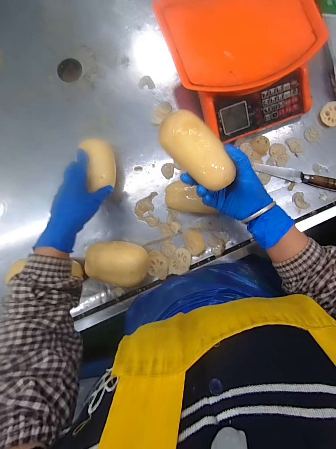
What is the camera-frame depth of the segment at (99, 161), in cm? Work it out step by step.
Edge pixels: (92, 138), (104, 187)
Physical size parallel to the image plane ~ 10.3 cm
Size in pixels = sqrt((104 - 92)**2 + (187 - 138)**2) = 50 px
Focal length ~ 230 px
Depth = focal length * physical size / size in pixels = 230 * 10.3 / 50 = 47.4 cm
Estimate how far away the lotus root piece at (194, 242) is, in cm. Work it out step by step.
Edge pixels: (188, 229), (199, 255)
Physical size parallel to the image plane ~ 6.0 cm
Size in pixels = sqrt((199 - 188)**2 + (255 - 229)**2) = 28 px
Depth = focal length * physical size / size in pixels = 230 * 6.0 / 28 = 49.3 cm
